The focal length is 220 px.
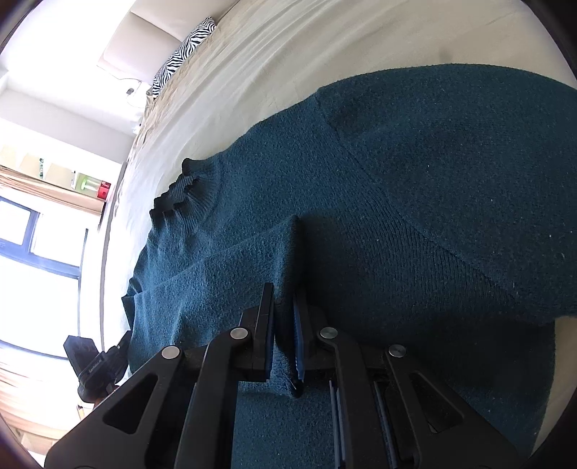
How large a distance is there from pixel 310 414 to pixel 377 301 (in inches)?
2.84

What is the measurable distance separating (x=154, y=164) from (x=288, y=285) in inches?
17.57

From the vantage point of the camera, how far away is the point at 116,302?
409mm

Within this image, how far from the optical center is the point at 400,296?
0.084 m

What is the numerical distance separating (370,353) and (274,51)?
31.5 centimetres

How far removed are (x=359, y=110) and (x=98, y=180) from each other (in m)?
2.424

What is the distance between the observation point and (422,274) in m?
0.079

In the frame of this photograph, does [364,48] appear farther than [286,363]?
Yes

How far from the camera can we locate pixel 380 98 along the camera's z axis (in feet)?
0.338

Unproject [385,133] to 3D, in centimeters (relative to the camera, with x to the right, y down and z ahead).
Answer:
(5.3, -5.1, 9.8)

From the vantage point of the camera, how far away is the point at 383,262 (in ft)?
0.301

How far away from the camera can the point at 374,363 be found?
62 millimetres

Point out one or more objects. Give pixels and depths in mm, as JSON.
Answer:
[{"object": "sweater", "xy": [396, 217], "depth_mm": 90}]

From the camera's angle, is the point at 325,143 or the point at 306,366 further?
the point at 325,143

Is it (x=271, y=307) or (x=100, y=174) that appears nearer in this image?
(x=271, y=307)

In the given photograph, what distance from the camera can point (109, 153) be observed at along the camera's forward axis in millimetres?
1405

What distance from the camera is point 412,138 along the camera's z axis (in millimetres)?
88

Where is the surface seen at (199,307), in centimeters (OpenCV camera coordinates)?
(-6.5, 5.9, 15.9)
